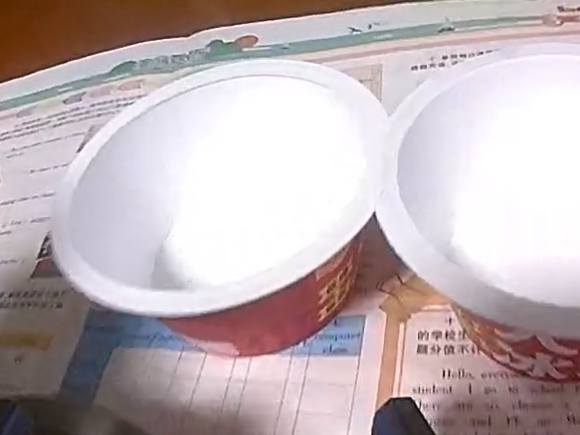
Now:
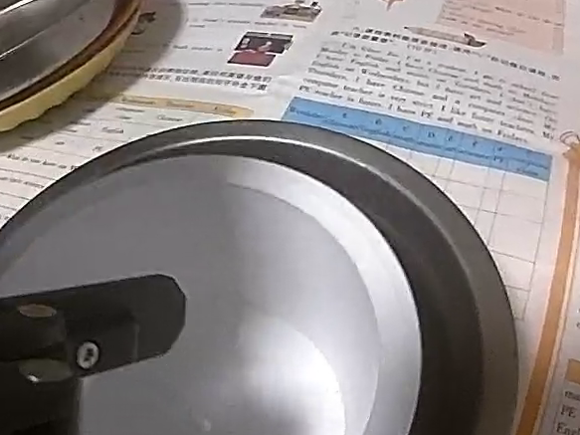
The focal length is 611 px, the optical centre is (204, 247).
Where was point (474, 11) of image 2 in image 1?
hidden
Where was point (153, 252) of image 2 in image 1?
out of view
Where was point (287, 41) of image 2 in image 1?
hidden
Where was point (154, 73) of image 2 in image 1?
out of view
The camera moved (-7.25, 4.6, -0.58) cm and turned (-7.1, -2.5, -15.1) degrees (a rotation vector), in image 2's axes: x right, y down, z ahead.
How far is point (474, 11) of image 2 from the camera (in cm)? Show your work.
Same point in image 1: hidden, so can't triangulate
Depth ≈ 25.9 cm
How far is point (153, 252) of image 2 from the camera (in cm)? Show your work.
Same point in image 1: out of view, so can't triangulate
Depth ≈ 15.6 cm
